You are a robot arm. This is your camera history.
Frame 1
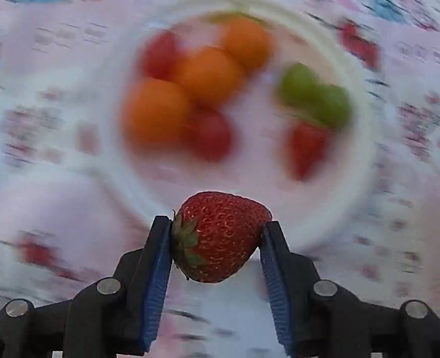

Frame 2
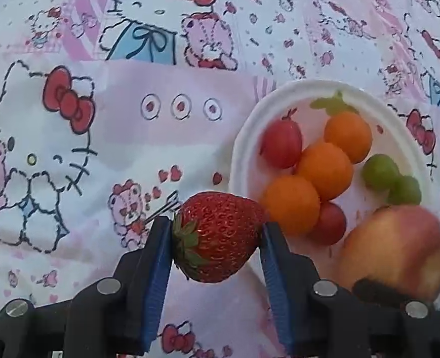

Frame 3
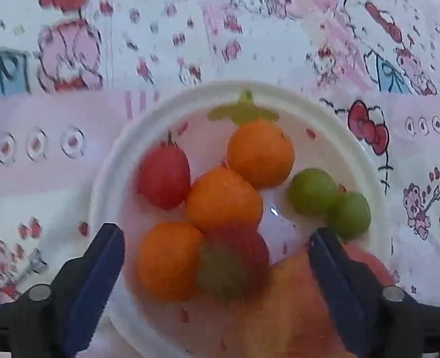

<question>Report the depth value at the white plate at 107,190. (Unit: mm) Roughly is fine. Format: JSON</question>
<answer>{"value_mm": 158}</answer>
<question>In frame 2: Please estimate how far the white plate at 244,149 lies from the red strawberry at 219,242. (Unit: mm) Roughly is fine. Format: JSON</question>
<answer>{"value_mm": 109}</answer>
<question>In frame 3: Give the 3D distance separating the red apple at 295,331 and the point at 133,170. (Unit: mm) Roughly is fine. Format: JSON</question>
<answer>{"value_mm": 118}</answer>
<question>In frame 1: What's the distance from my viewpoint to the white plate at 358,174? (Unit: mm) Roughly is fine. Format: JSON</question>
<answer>{"value_mm": 204}</answer>
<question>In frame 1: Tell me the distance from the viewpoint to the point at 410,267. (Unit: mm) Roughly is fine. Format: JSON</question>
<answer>{"value_mm": 200}</answer>
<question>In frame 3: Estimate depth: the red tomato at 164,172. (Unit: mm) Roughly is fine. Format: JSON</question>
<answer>{"value_mm": 167}</answer>
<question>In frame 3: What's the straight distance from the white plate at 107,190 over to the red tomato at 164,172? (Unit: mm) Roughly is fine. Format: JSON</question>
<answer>{"value_mm": 32}</answer>
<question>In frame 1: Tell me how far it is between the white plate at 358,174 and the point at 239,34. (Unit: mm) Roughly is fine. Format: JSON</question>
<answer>{"value_mm": 129}</answer>
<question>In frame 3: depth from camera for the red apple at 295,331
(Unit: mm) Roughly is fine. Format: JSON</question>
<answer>{"value_mm": 118}</answer>
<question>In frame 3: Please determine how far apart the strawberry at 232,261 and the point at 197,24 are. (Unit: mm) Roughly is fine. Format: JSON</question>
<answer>{"value_mm": 173}</answer>
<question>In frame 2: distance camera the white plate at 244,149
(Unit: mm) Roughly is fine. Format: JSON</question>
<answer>{"value_mm": 212}</answer>
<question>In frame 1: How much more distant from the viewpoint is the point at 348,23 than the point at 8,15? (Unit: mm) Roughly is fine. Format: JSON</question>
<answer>{"value_mm": 56}</answer>
